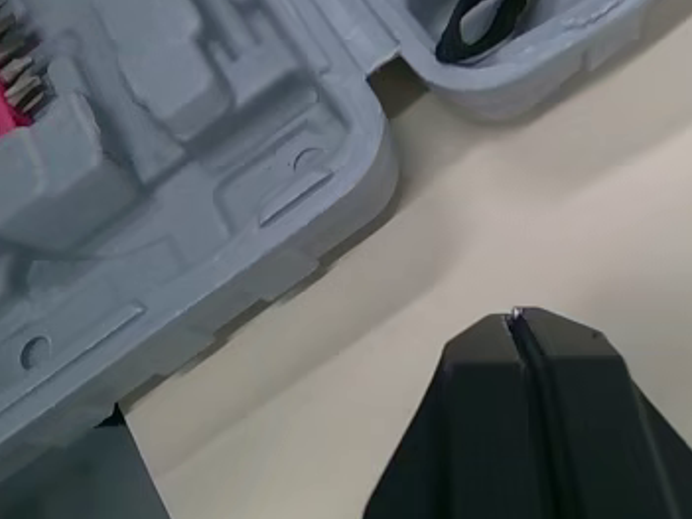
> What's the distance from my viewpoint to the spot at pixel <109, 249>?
About 0.169 m.
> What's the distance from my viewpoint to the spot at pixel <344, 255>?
About 0.158 m.
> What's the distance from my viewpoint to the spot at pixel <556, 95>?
About 0.149 m.
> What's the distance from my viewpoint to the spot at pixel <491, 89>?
About 0.137 m.
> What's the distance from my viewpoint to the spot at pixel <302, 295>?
About 0.158 m.
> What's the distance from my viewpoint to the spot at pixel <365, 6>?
About 0.155 m.
